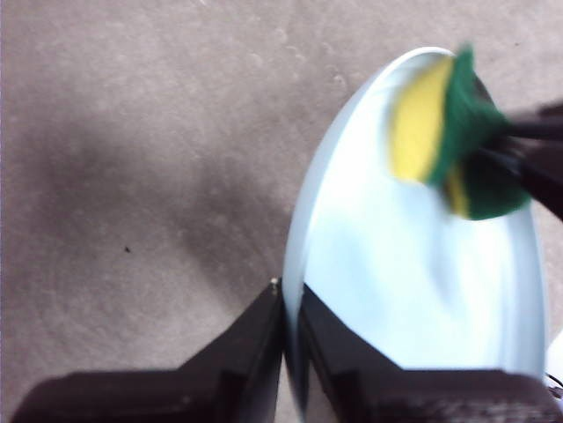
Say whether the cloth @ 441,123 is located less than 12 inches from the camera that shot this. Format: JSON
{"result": true}
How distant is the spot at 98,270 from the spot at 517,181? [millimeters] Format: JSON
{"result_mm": 244}
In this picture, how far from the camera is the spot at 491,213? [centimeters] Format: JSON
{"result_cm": 18.6}
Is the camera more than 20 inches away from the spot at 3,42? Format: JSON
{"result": false}
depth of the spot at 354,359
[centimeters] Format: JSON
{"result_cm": 8.2}
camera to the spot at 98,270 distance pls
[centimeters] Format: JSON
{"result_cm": 25.9}
